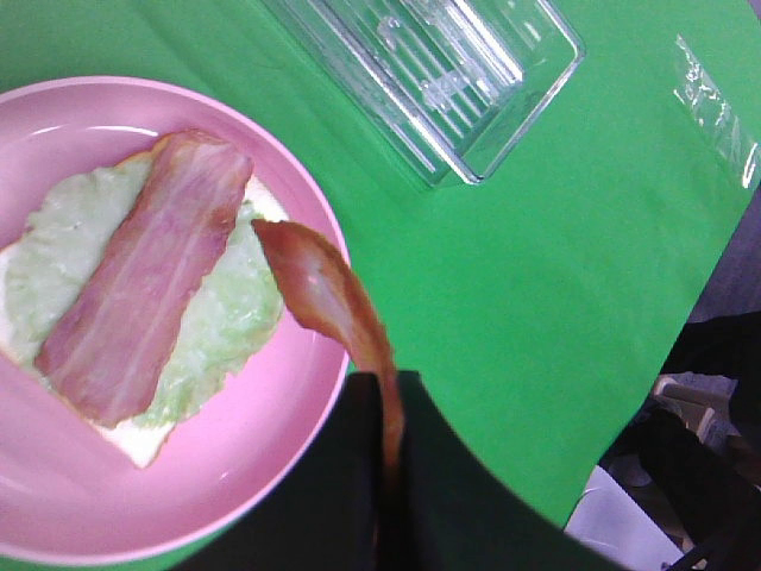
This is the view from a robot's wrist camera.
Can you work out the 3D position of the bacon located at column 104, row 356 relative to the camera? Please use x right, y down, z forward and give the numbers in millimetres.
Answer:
(-115, 41, 249)
